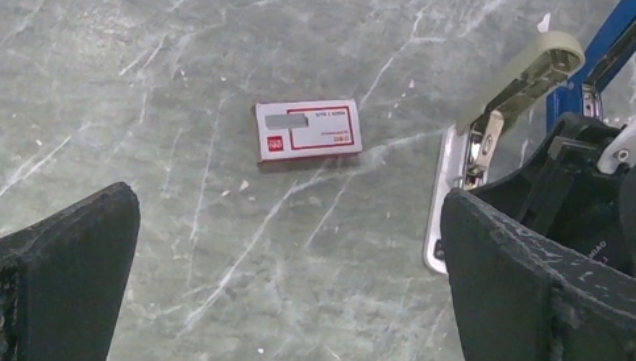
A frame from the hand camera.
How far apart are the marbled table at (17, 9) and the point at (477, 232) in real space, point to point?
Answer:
34 cm
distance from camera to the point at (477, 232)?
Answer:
12 cm
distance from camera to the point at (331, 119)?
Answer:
38 cm
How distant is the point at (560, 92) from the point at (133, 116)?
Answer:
32 cm
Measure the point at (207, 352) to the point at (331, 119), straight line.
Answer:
16 cm
